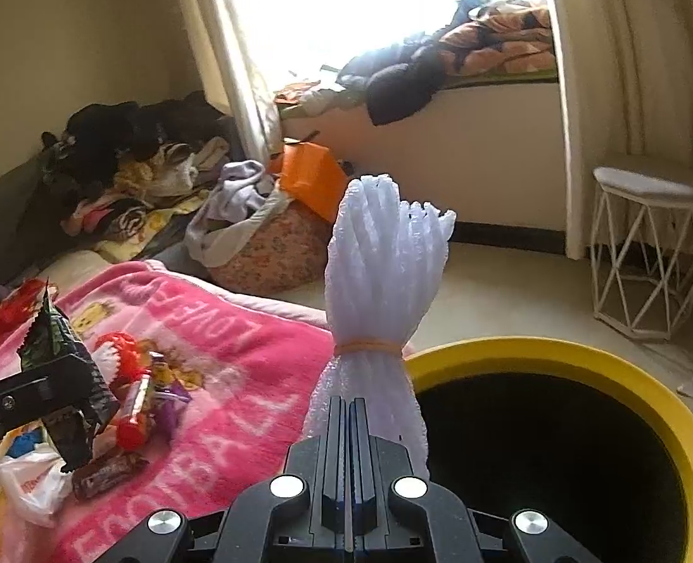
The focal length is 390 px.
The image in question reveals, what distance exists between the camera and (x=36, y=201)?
65.55 inches

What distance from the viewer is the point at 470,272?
139.4 cm

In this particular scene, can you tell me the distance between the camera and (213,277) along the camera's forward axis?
163.9 centimetres

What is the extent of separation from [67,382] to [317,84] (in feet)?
6.395

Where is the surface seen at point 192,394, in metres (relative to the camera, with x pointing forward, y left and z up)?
(0.359, 0.156, -0.112)

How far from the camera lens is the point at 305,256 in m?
1.611

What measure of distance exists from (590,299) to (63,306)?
148.2 cm

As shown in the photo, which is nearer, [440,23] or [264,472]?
[264,472]

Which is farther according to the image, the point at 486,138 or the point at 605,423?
the point at 486,138

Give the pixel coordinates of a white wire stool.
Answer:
(647, 253)

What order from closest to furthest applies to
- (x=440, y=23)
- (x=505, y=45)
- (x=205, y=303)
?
(x=205, y=303), (x=505, y=45), (x=440, y=23)

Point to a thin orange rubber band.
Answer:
(368,346)

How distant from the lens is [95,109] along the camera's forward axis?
1546mm

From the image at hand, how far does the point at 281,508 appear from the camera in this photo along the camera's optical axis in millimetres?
70

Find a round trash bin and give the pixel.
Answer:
(692, 443)

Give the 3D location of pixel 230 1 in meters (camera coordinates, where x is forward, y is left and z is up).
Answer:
(1.508, 0.573, 1.414)

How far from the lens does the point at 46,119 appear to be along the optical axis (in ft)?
5.689

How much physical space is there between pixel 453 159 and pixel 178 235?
1.251 metres

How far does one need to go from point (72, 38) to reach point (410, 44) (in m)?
2.241

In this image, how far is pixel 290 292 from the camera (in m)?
1.595
